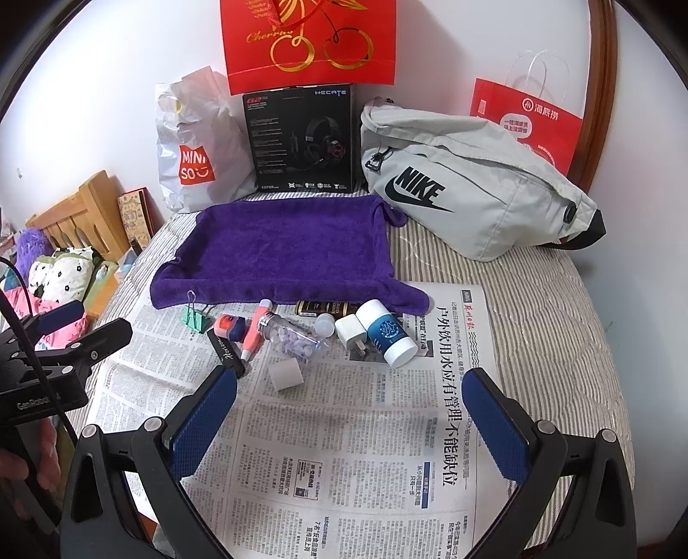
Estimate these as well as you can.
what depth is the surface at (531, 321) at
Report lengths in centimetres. approx. 31.4 cm
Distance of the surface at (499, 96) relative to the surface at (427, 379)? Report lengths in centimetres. approx. 48.8 cm
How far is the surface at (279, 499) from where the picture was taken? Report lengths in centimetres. approx. 18.5 cm
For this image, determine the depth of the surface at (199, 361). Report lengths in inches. approx. 11.1 in
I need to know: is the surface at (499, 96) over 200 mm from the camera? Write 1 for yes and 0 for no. 1
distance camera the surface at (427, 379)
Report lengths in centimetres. approx. 26.9 cm
